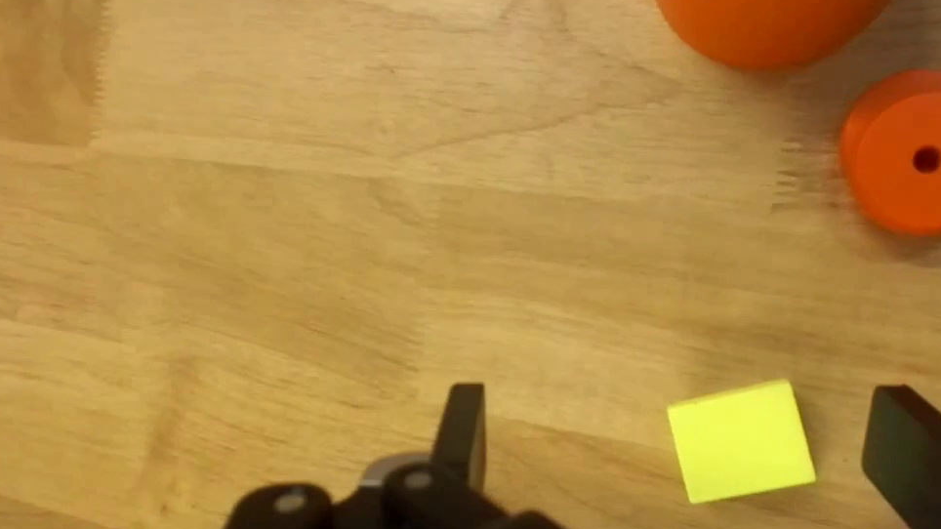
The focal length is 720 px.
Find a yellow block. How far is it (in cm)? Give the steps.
Location: (739, 436)
Endpoints: (678, 458), (802, 429)
Span in pixels = √((802 − 678)² + (458 − 429)²) = 127 px
Actual span ≈ 3.3 cm
Depth = focal length × actual span ÷ span in pixels = 720 × 3.3 ÷ 127 = 18.7 cm
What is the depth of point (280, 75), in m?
0.267
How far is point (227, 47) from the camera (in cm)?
27.5
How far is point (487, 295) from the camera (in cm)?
24.3
